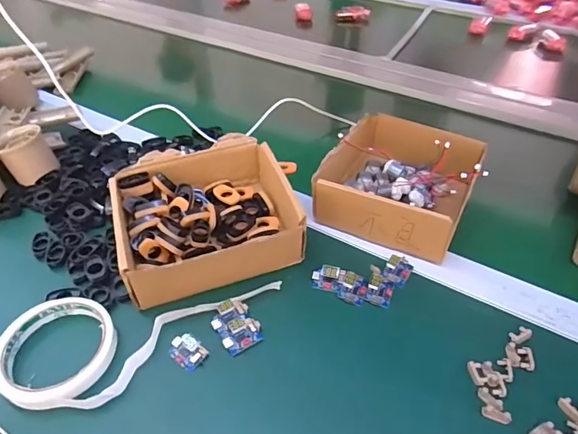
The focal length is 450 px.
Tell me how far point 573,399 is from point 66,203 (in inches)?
19.81

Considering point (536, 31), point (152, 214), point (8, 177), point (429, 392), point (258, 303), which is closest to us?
point (429, 392)

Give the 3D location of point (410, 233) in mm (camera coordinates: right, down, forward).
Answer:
(116, 16, 422)

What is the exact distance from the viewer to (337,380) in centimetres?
36.0

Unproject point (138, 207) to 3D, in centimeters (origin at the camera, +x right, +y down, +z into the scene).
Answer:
(-14.9, -0.9, 44.5)

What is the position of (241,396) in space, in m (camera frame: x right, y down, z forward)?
(-0.038, 0.143, 0.358)

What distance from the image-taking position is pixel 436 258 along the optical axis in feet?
1.380

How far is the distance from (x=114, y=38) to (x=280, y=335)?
184.4cm

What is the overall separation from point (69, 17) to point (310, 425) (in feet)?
6.704

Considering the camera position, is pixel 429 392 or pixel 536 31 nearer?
pixel 429 392

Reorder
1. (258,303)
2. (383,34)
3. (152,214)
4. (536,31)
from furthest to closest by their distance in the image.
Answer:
(383,34) > (536,31) > (152,214) > (258,303)

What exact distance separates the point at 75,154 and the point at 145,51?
1.529 m

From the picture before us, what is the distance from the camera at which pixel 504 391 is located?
0.335 metres

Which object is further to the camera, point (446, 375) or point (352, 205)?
point (352, 205)

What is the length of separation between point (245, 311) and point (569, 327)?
27.9 centimetres

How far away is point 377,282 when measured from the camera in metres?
0.408

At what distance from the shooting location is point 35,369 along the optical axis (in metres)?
0.368

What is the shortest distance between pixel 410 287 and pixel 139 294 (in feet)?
0.802

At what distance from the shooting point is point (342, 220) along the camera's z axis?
0.449 metres

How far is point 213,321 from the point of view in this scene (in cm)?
38.9

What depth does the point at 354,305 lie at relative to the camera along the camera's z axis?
1.320ft

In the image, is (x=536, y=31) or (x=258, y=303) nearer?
(x=258, y=303)

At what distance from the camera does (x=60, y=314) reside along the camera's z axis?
0.400 m
